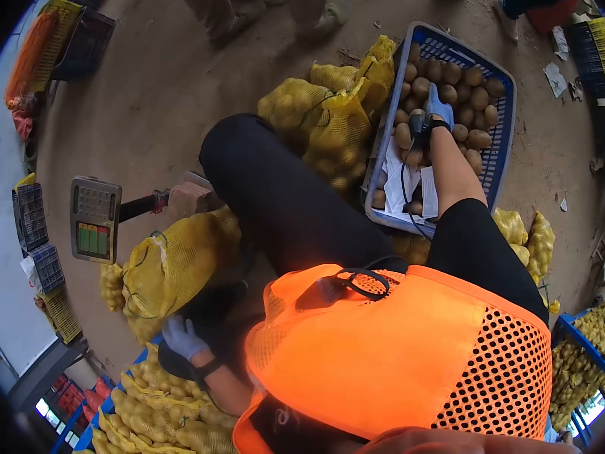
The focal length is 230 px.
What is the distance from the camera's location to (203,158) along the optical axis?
1.058 ft

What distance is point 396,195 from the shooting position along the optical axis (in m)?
0.549

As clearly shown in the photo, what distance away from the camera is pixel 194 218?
0.505 m

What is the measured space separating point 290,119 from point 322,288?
1.503ft

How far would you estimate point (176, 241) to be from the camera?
0.418 metres

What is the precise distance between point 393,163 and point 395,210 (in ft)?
0.386

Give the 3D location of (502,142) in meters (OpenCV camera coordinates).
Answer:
(0.524, -0.218, 0.410)

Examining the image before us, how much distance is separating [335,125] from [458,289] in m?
0.447

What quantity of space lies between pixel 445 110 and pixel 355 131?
241 mm

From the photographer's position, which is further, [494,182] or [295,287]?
[494,182]

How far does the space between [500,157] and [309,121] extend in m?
0.530

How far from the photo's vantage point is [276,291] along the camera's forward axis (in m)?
0.402

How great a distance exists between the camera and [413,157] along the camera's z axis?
558 millimetres

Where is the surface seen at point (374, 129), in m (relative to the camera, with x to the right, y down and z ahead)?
(0.181, -0.247, 0.536)

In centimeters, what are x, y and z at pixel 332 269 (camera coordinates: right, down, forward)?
(4.5, 6.4, 34.9)

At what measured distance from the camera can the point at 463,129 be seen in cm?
49.1

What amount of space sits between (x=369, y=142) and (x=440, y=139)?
20.4cm

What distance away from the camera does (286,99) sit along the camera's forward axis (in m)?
0.570

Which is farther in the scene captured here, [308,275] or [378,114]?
[378,114]

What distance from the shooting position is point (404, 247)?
0.672 metres
